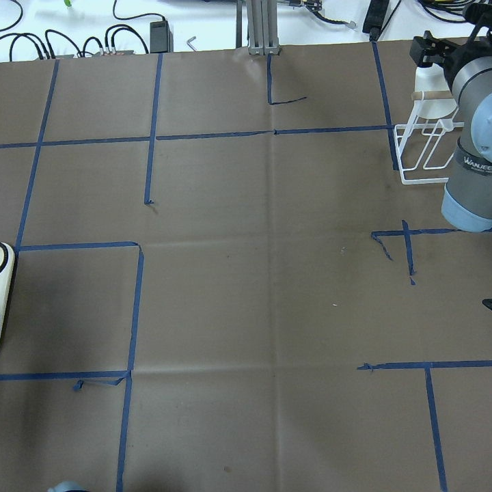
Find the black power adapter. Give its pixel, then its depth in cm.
(161, 39), 119.3 cm
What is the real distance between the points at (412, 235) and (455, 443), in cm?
35.1
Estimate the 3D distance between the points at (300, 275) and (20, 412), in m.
0.517
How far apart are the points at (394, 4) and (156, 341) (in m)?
1.019
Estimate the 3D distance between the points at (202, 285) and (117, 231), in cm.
20.0
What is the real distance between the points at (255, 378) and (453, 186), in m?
0.423
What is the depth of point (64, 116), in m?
1.034
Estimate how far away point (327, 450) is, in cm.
73.0
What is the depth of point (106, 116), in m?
1.031
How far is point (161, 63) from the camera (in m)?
1.083
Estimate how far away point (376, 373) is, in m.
0.775
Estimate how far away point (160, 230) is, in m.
0.906
